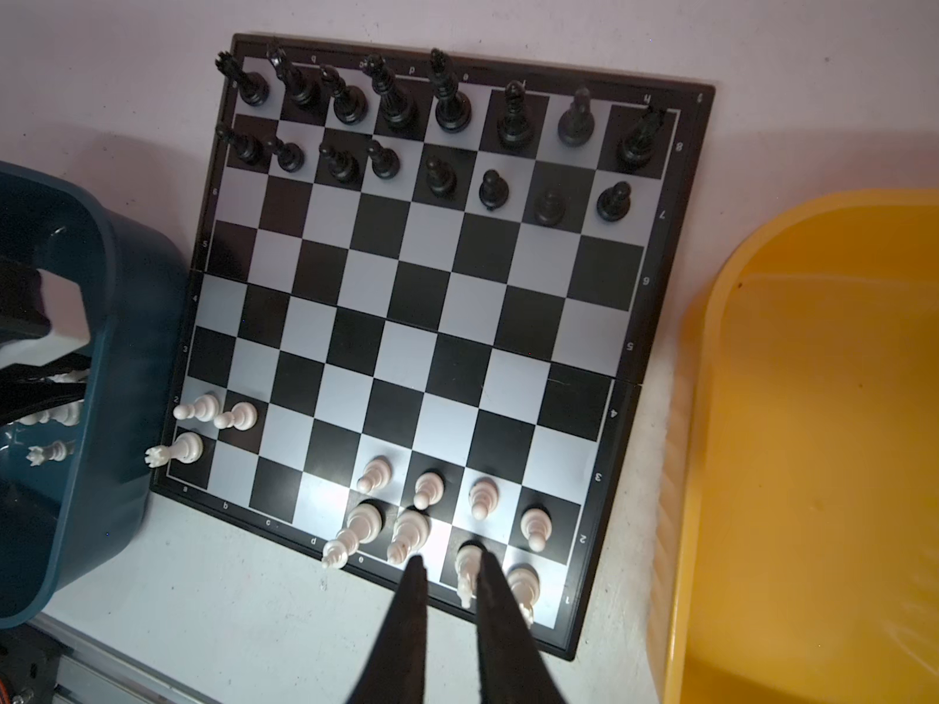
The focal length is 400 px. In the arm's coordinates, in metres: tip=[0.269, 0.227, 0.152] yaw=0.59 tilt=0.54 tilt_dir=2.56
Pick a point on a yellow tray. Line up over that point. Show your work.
Yellow tray: pixel (850, 456)
Where the gripper would land: (493, 455)
Gap right in the image ≈ 0.173 m
Gap up in the image ≈ 0.005 m
Image right, in the arm's axes = (cos(yaw), sin(yaw)) = (cos(0.59), sin(0.59)) = (0.831, 0.556)
Image up, in the arm's axes = (-sin(yaw), cos(yaw)) = (-0.556, 0.831)
Move = gap right · image right + gap up · image up = 0.173 · (0.831, 0.556) + 0.005 · (-0.556, 0.831) = (0.141, 0.100) m
New position = tip + move = (0.269, 0.227) + (0.141, 0.100) = (0.410, 0.327) m
Length of the move = √(0.141² + 0.100²) = 0.173 m
Lined up before the move (within 0.02 m)? 0.173 ≥ 0.02, so no
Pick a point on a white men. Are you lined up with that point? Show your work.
White men: pixel (428, 487)
Where the gripper would land: (493, 455)
Gap right in the image ≈ -0.034 m
Gap up in the image ≈ -0.016 m
Image right, in the arm's axes = (cos(yaw), sin(yaw)) = (cos(0.59), sin(0.59)) = (0.831, 0.556)
Image up, in the arm's axes = (-sin(yaw), cos(yaw)) = (-0.556, 0.831)
Move = gap right · image right + gap up · image up = -0.034 · (0.831, 0.556) + (-0.016) · (-0.556, 0.831) = (-0.019, -0.032) m
New position = tip + move = (0.269, 0.227) + (-0.019, -0.032) = (0.250, 0.195) m
Length of the move = √((-0.019)² + (-0.032)²) = 0.037 m
Lined up (within 0.02 m)? 0.037 ≥ 0.02, so no
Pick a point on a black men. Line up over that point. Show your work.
Black men: pixel (392, 110)
Where the gripper would land: (493, 455)
Gap right in the image ≈ -0.053 m
Gap up in the image ≈ 0.176 m
Image right, in the arm's axes = (cos(yaw), sin(yaw)) = (cos(0.59), sin(0.59)) = (0.831, 0.556)
Image up, in the arm's axes = (-sin(yaw), cos(yaw)) = (-0.556, 0.831)
Move = gap right · image right + gap up · image up = -0.053 · (0.831, 0.556) + 0.176 · (-0.556, 0.831) = (-0.142, 0.117) m
New position = tip + move = (0.269, 0.227) + (-0.142, 0.117) = (0.127, 0.344) m
Length of the move = √((-0.142)² + 0.117²) = 0.184 m
Lined up before the move (within 0.02 m)? 0.184 ≥ 0.02, so no
